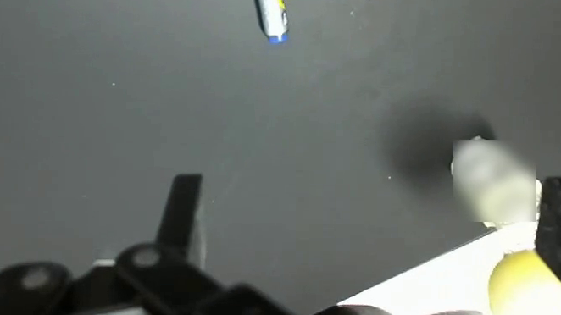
Does the surface at (x=104, y=39) appear deeper in the image than the surface at (x=158, y=191)?
=> No.
Does the surface at (x=508, y=146) appear deeper in the image than the surface at (x=82, y=144)?
=> Yes.
How far back from the lens is the surface at (x=89, y=207)? Report lengths in cm. Digits only.
=> 53.7
quick q: the surface at (x=554, y=94) under 100 centimeters from the cam?
=> Yes.
How far does the surface at (x=415, y=39) lie from the point of view of this shot? Report lengths in cm. Digits only.
=> 52.0
Estimate how far the surface at (x=82, y=144) lies from the surface at (x=554, y=94) in the physical scene. Report lengths in cm. Digits only.
=> 42.6
